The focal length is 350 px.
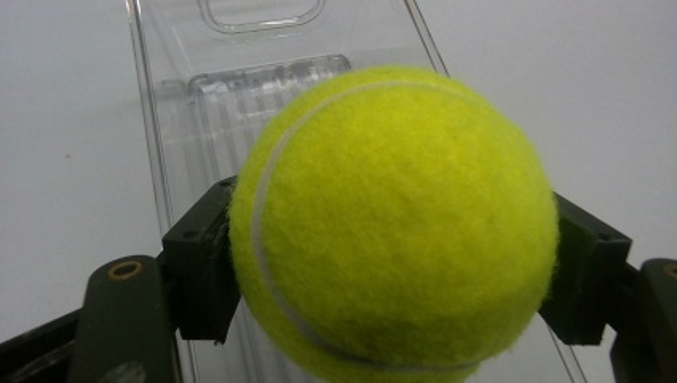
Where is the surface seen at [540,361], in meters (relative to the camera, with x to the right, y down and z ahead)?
(0.100, 0.084, 0.170)

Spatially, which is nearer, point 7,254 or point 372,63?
point 7,254

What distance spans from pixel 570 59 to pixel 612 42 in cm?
4.1

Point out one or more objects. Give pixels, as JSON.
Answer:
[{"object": "ball", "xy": [391, 224]}]

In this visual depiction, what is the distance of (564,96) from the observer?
0.738ft

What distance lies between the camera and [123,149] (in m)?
0.182

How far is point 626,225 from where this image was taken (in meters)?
0.199

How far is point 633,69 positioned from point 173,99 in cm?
30.1

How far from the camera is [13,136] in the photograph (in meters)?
0.179

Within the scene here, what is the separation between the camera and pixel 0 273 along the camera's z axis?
0.520ft

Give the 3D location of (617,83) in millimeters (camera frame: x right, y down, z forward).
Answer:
(189, -74, 234)

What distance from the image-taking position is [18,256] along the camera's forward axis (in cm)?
16.1

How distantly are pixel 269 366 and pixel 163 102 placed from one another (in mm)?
144

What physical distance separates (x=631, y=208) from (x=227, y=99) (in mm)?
243

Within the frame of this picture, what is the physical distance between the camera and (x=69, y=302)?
158 millimetres

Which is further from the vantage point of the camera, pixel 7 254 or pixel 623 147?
pixel 623 147

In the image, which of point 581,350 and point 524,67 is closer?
point 581,350

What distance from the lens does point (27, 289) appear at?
6.19 inches
